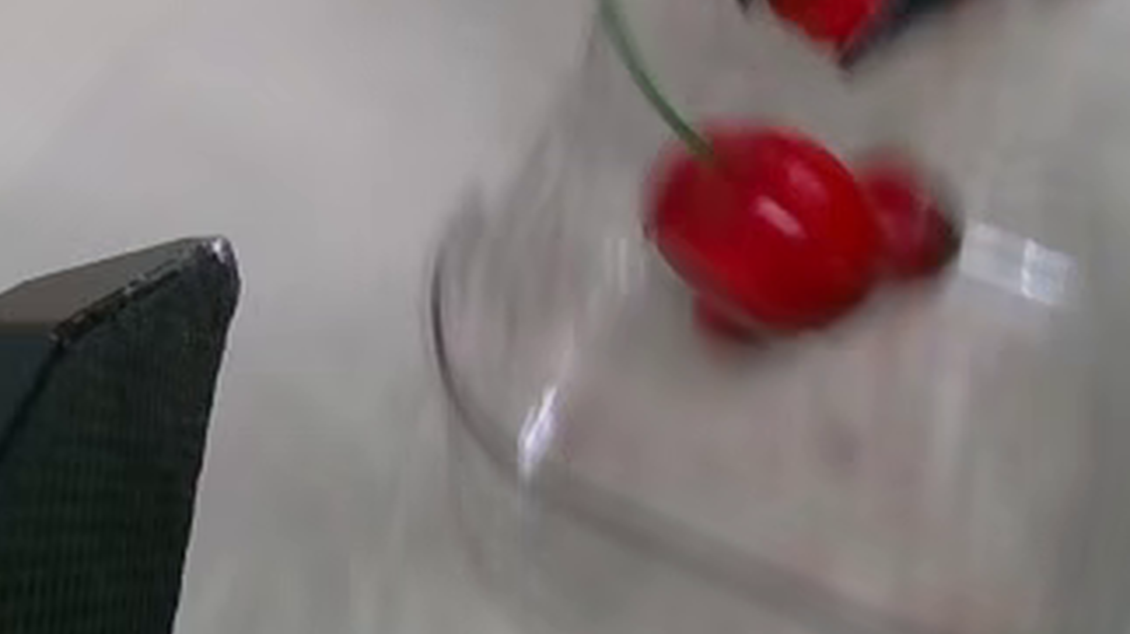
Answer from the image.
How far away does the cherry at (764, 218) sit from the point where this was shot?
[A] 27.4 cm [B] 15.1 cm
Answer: A
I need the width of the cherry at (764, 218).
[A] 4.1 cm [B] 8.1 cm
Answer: A
